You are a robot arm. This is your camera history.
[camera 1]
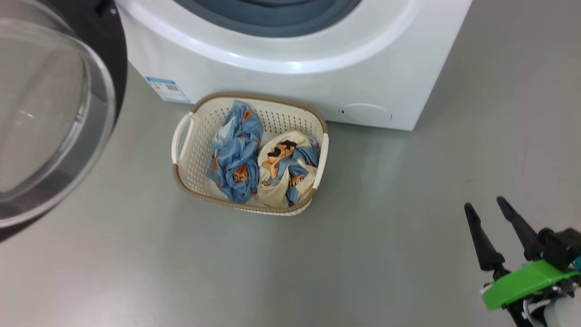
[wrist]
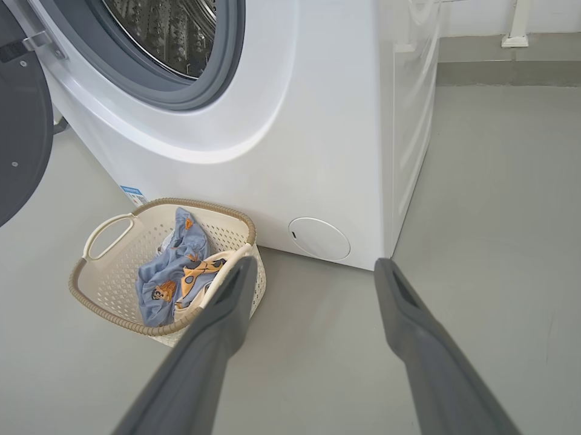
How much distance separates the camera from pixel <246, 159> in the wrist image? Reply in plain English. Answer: The camera is 40.5 cm from pixel <246, 159> in the wrist image.
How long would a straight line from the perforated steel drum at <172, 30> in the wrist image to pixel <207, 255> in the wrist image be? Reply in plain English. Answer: ~37.0 cm
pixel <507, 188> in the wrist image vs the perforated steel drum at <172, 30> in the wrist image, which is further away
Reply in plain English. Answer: Pixel <507, 188> in the wrist image is further away.
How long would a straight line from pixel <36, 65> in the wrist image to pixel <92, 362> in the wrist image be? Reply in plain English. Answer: About 46.3 cm.
